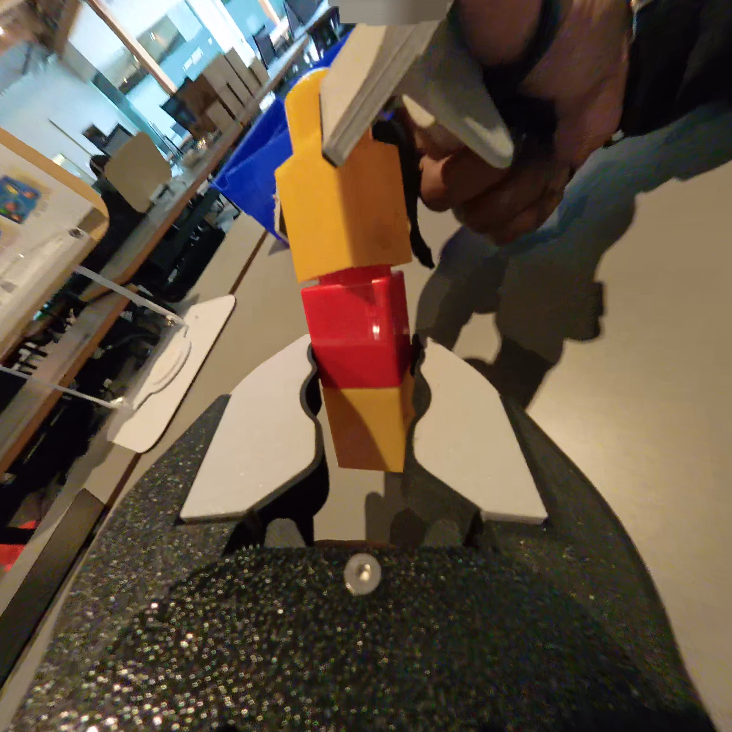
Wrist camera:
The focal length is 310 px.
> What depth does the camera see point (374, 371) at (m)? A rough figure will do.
0.11 m.
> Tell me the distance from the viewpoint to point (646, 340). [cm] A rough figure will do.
14 cm.
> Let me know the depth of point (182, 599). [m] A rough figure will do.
0.05 m.
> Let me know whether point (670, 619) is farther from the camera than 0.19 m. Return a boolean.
False
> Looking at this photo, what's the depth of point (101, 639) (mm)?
45 mm.
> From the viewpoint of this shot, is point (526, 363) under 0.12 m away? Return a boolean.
False
